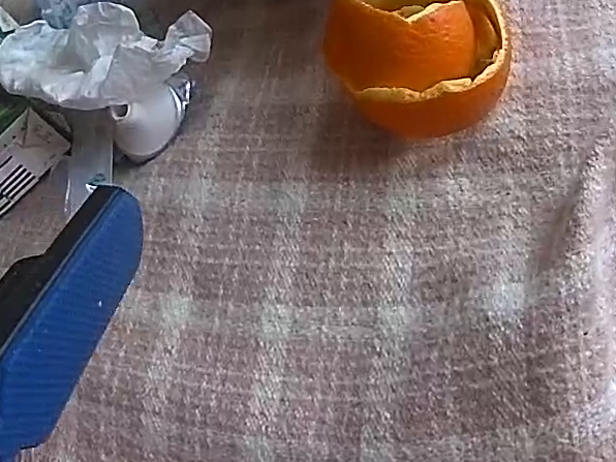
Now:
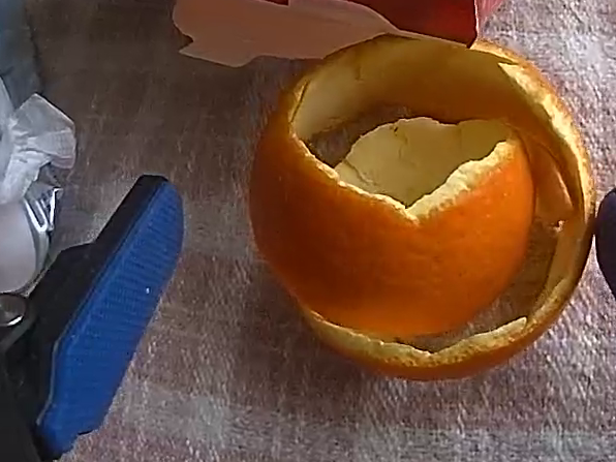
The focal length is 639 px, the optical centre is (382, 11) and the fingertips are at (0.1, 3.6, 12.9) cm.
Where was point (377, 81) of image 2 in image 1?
out of view
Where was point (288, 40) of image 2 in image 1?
out of view
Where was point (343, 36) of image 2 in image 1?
out of view
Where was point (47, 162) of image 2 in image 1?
[192, 52]
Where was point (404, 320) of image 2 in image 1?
[406, 80]
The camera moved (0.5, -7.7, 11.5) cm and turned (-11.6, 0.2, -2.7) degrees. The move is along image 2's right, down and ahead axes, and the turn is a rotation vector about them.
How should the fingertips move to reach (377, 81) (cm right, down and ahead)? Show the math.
Same point in image 1: out of view, so can't triangulate
Estimated depth ≈ 13.6 cm
Right of the camera = (x − centre x) × depth ÷ focal length = (377 − 382) × 13.6 ÷ 639 = -0.1 cm
Down from the camera = (y − centre y) × depth ÷ focal length = (81 − 11) × 13.6 ÷ 639 = 1.5 cm
Offset = (right, down, depth) − fingertips = (-0.1, 1.5, 13.6) − (0.1, 3.6, 12.9) = (-0.2, -2.1, 0.7) cm
If I closed now, would that point be between the fingertips? no
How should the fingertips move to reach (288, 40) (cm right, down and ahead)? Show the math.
Same point in image 1: out of view, so can't triangulate
Estimated depth ≈ 14.3 cm
Right of the camera = (x − centre x) × depth ÷ focal length = (288 − 382) × 14.3 ÷ 639 = -2.1 cm
Down from the camera = (y − centre y) × depth ÷ focal length = (40 − 11) × 14.3 ÷ 639 = 0.6 cm
Offset = (right, down, depth) − fingertips = (-2.1, 0.6, 14.3) − (0.1, 3.6, 12.9) = (-2.2, -3.0, 1.4) cm
If I closed now, would that point be between the fingertips? no
